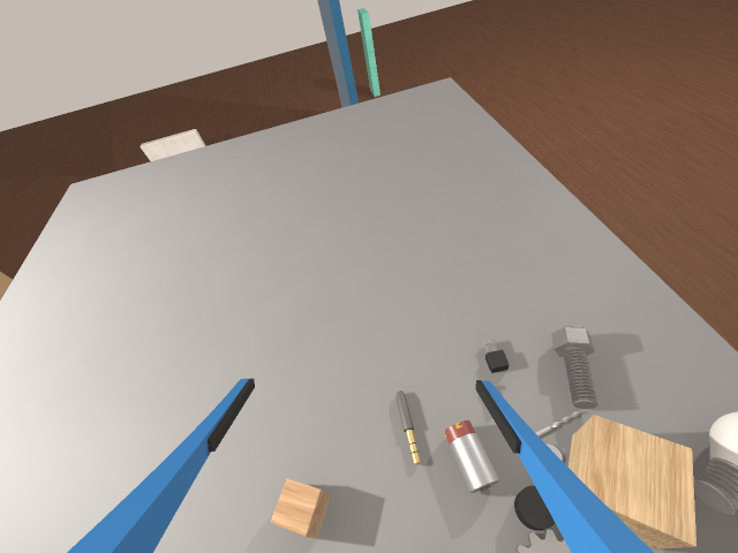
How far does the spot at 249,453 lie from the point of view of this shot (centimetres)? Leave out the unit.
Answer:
34.4
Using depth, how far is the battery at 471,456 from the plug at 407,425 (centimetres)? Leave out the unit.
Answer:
6.2
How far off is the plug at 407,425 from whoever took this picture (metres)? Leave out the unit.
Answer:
0.325
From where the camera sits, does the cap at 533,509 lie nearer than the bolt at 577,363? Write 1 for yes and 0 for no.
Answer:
1
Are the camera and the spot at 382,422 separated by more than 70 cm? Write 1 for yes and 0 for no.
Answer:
0
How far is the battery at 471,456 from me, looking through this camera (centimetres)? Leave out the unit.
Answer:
28.7
